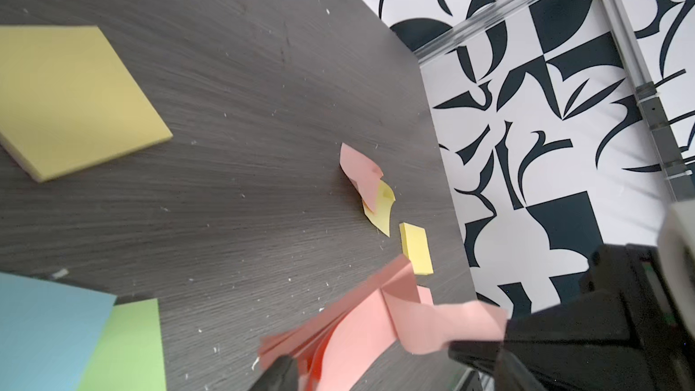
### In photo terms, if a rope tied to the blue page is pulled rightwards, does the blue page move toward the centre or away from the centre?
toward the centre

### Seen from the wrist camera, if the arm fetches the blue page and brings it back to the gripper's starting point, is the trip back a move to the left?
no

